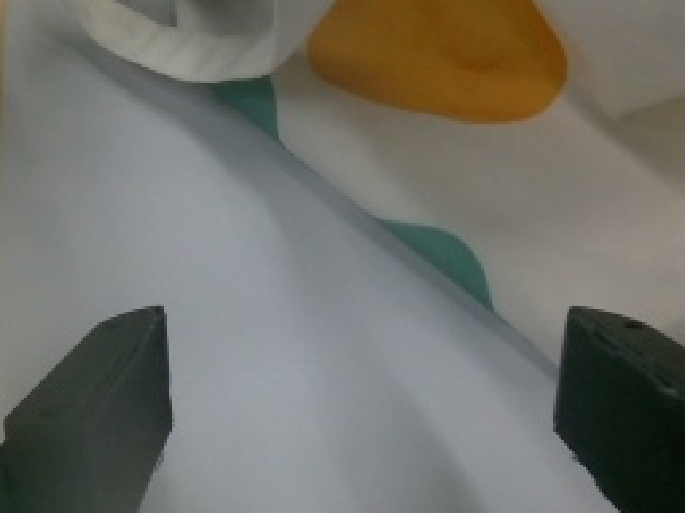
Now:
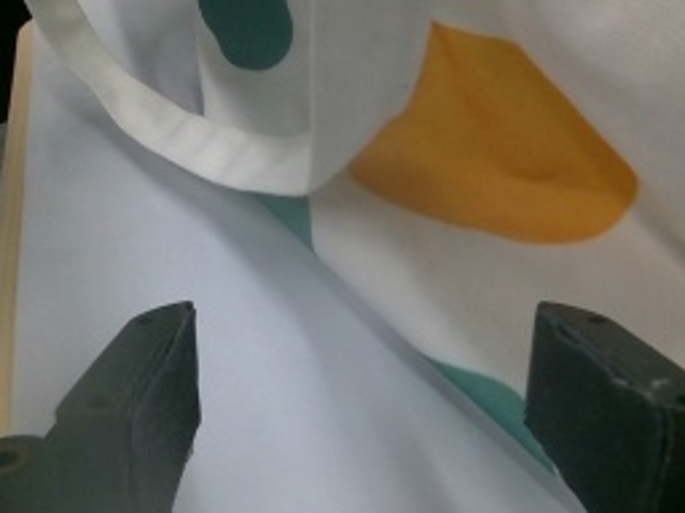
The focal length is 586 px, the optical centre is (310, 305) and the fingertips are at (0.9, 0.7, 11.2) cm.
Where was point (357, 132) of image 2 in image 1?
[308, 17]
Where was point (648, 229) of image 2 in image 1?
[577, 107]
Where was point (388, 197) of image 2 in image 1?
[346, 87]
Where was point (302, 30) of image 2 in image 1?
out of view
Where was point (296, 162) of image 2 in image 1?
[263, 50]
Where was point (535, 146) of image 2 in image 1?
[479, 36]
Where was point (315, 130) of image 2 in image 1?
[278, 23]
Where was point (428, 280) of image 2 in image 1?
[384, 158]
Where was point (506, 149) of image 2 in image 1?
[453, 41]
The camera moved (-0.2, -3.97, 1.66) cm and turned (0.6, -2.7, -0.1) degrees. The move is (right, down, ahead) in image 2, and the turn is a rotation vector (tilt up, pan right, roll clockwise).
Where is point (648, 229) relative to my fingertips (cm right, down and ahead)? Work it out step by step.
Same point in image 1: (577, 107)
Lens distortion: small
With the camera's turn undone = (577, 107) rotated by (-0.6, 2.7, 0.1) degrees = (610, 110)
Disparity in y = 110 − 229 = -119 px
Pixels from centre = 110 − 305 = -195 px
Depth = (focal length × move down − pixels from centre × move ahead) ÷ disparity = (586 × (-3.97) − (-195) × 1.66) ÷ (-119) = (-2326.42 − (-323.7)) ÷ (-119) = -2002.72 ÷ (-119) = 16.8 cm
Right of the camera = (x − centre x) × depth ÷ focal length = (648 − 310) × 16.8 ÷ 586 = 9.7 cm
Down from the camera = (y − centre y) × depth ÷ focal length = (229 − 305) × 16.8 ÷ 586 = -2.2 cm
From the fingertips = (right, down, depth) − fingertips = (9.7, -2.2, 16.8) − (0.9, 0.7, 11.2) = (8.8, -2.9, 5.6) cm
Would closing now pinch that exact spot? no
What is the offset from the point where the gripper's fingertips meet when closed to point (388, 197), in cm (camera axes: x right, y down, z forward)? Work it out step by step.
Same point in image 1: (346, 87)
Lens distortion: small
With the camera's turn undone = (346, 87) rotated by (-0.6, 2.7, 0.1) degrees = (374, 93)
Disparity in y = 93 − 197 = -104 px
Pixels from centre = 93 − 305 = -212 px
Depth = (focal length × move down − pixels from centre × move ahead) ÷ disparity = (586 × (-3.97) − (-212) × 1.66) ÷ (-104) = (-2326.42 − (-351.92)) ÷ (-104) = -1974.5 ÷ (-104) = 19.0 cm
Right of the camera = (x − centre x) × depth ÷ focal length = (388 − 310) × 19.0 ÷ 586 = 2.5 cm
Down from the camera = (y − centre y) × depth ÷ focal length = (197 − 305) × 19.0 ÷ 586 = -3.5 cm
From the fingertips = (right, down, depth) − fingertips = (2.5, -3.5, 19.0) − (0.9, 0.7, 11.2) = (1.6, -4.2, 7.8) cm
Would closing now pinch that exact spot? no
